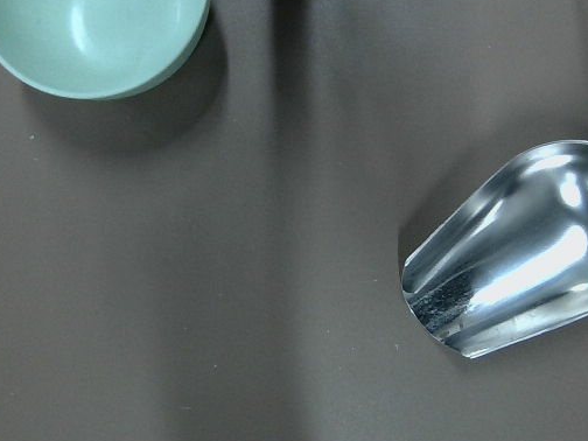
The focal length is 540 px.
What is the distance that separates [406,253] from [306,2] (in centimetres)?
17.4

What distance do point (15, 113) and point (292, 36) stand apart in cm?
18.8

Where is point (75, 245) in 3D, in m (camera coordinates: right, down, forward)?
(-0.141, 0.016, 0.356)

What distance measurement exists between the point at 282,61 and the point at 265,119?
39 millimetres

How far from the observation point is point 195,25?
296mm

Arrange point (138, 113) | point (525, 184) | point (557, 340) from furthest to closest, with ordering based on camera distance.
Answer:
point (138, 113) → point (557, 340) → point (525, 184)

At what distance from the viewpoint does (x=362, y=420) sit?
13.28 inches

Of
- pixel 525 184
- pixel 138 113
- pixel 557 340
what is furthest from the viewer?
pixel 138 113

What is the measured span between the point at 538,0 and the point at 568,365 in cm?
23.1

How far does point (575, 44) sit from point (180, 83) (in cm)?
25.4

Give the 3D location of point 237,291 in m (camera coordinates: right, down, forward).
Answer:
(-0.036, 0.045, 0.346)

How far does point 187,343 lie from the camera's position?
34.8 cm

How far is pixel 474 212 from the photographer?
0.31 metres

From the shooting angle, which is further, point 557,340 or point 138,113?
point 138,113

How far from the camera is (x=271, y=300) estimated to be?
344 millimetres

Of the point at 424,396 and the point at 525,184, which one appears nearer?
the point at 525,184

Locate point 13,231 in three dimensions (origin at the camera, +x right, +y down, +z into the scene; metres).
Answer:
(-0.182, 0.007, 0.360)

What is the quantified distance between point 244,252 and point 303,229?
4.1 cm

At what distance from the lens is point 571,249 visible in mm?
306

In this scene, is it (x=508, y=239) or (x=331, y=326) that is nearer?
(x=508, y=239)

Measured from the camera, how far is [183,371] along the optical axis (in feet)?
1.14

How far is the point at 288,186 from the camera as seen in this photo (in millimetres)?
345

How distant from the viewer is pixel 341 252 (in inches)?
13.42
